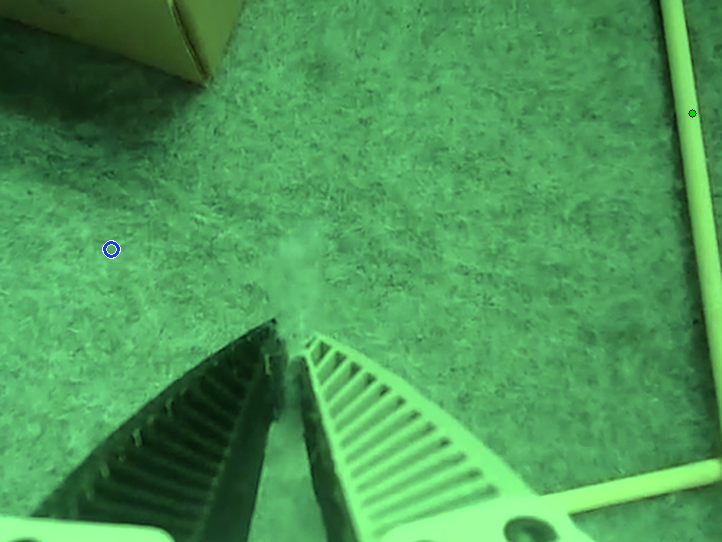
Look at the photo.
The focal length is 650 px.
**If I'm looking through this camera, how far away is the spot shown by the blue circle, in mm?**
179

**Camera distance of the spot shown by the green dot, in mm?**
189

